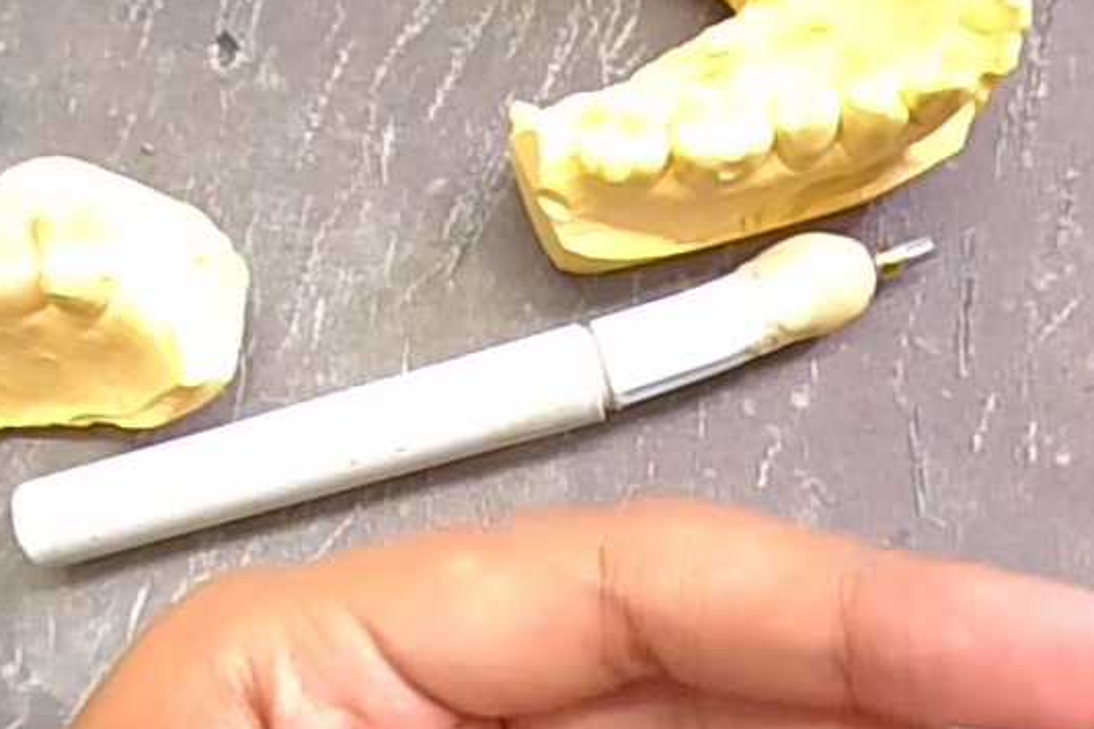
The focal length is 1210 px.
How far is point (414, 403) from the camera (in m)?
0.14
